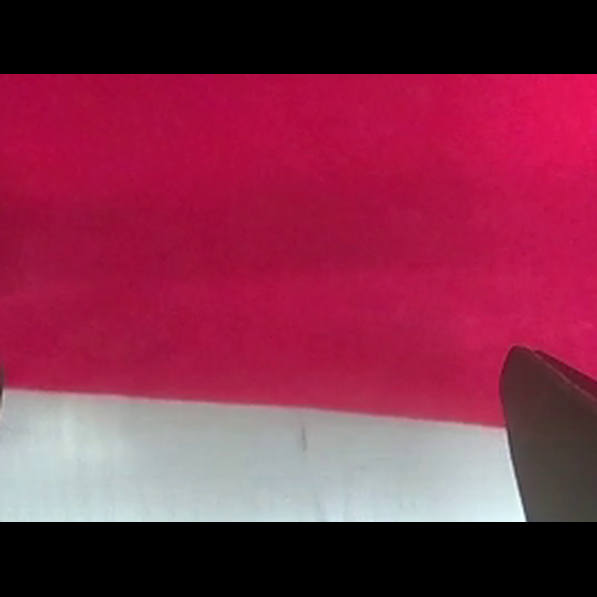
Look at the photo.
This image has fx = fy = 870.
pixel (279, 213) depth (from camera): 0.169 m
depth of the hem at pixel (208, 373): 0.175 m
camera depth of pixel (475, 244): 0.174 m
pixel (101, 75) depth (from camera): 0.160 m
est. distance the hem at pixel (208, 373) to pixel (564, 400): 0.075 m
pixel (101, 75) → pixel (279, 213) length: 0.043 m
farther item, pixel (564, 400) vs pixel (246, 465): pixel (246, 465)
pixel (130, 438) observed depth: 0.177 m
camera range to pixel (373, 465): 0.182 m
